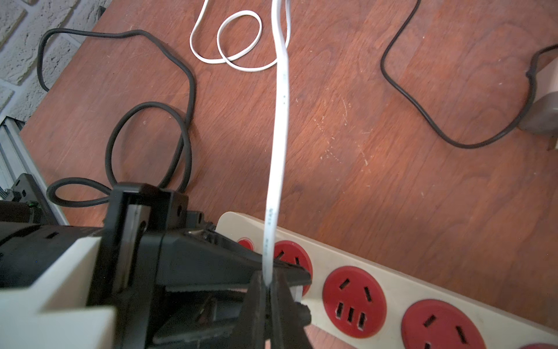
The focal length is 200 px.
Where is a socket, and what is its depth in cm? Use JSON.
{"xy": [353, 297], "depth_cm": 11.8}
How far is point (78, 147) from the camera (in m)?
0.288
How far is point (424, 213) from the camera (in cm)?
14.1
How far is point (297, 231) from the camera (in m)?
0.165
